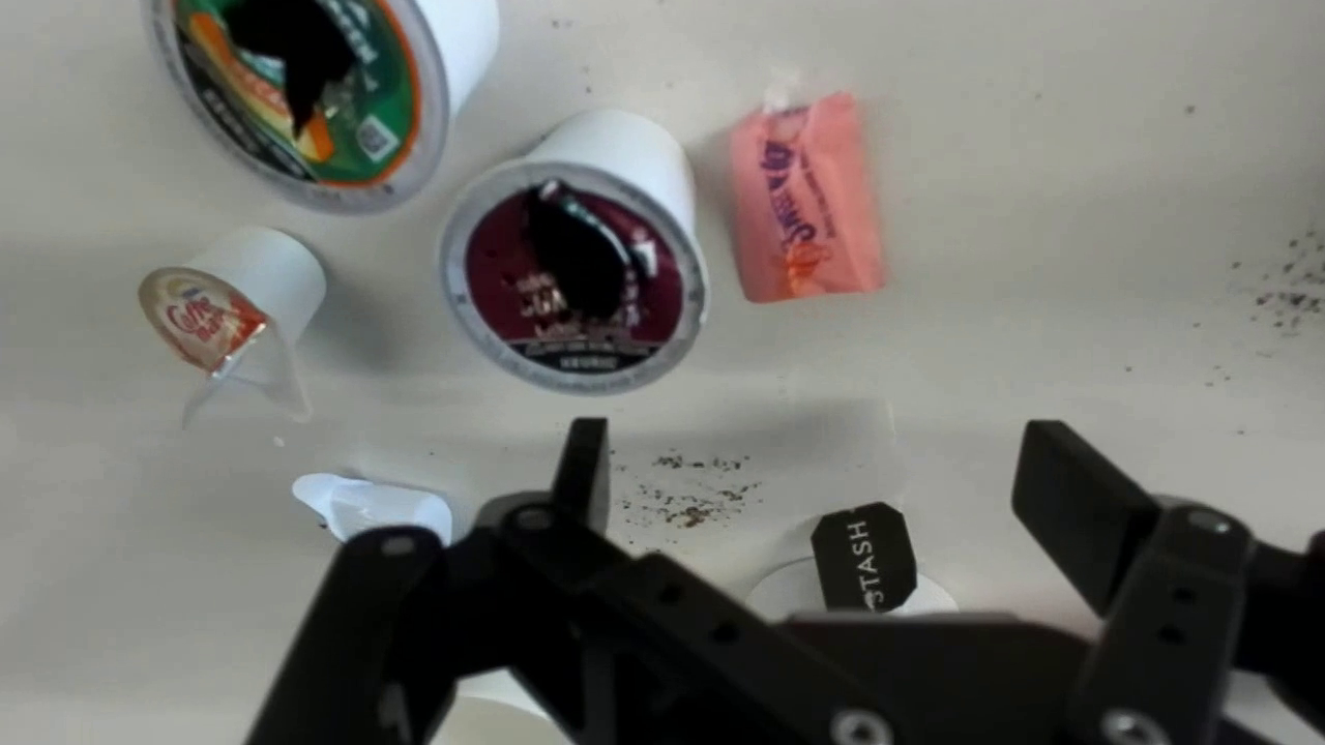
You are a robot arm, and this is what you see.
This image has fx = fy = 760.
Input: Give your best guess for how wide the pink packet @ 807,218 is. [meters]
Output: 0.029 meters
